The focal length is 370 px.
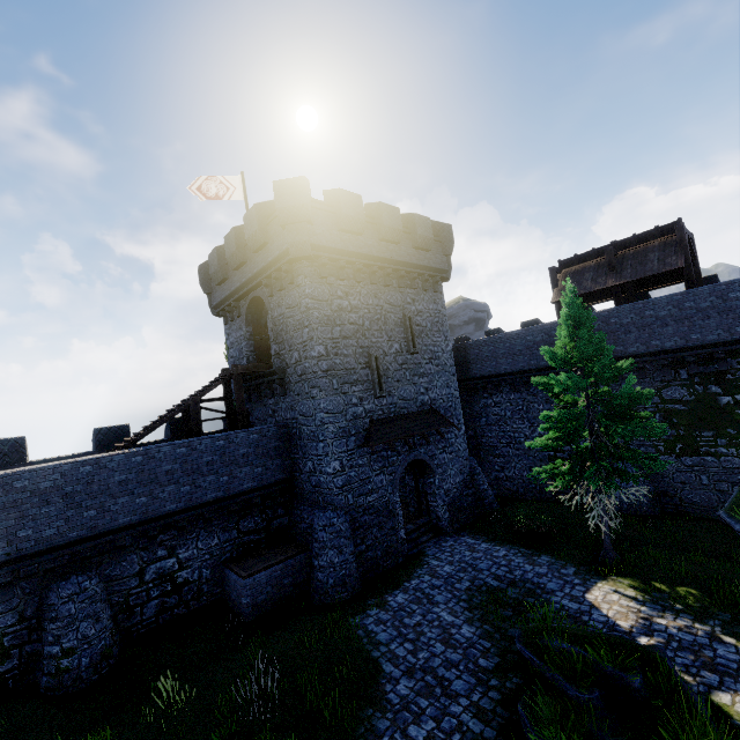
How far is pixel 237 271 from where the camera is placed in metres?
19.8

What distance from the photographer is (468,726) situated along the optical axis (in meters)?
8.02

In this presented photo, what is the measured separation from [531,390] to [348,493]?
13.9 metres

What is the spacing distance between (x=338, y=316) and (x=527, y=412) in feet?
46.6

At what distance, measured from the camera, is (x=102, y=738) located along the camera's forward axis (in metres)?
9.11

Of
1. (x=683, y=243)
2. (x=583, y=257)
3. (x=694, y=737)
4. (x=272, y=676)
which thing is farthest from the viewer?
(x=583, y=257)

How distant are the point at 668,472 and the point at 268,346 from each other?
70.6ft

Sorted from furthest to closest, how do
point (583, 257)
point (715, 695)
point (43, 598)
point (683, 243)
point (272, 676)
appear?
1. point (583, 257)
2. point (683, 243)
3. point (43, 598)
4. point (272, 676)
5. point (715, 695)

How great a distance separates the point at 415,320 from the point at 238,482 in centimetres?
1192

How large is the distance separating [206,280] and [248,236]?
6.89 metres

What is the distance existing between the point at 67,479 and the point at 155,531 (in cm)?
349

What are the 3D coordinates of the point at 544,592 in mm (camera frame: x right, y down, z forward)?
(5960, 7623, 12672)

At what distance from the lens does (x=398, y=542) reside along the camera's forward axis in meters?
16.9

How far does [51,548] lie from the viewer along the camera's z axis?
38.6 ft

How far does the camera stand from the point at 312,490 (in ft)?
54.0

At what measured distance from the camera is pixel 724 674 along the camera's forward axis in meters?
8.34

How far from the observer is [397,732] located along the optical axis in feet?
26.5

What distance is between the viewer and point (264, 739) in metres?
8.34

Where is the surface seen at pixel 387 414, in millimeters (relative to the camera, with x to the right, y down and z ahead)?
(868, 2156, 17922)

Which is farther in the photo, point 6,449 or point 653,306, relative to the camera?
point 653,306

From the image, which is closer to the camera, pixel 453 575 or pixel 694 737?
pixel 694 737

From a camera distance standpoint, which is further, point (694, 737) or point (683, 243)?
point (683, 243)

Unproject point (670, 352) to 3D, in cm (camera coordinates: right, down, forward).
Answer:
(1431, -85, 1764)
